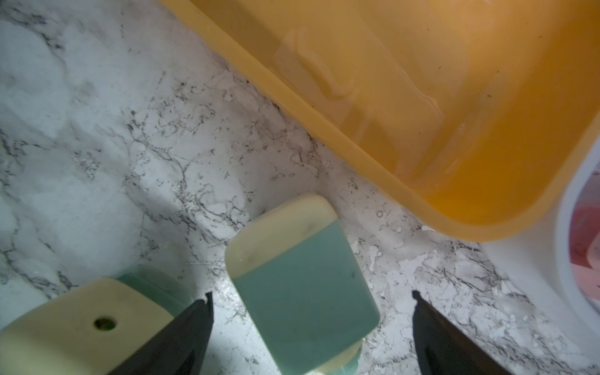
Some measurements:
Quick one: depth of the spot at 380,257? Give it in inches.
6.8 inches.
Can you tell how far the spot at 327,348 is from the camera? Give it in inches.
3.5 inches.
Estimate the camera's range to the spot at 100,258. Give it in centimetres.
15.1 centimetres.
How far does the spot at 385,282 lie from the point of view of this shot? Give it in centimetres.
17.2 centimetres.
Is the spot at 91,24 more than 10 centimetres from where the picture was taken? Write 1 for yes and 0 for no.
1
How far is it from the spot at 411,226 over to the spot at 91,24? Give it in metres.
0.279 metres.
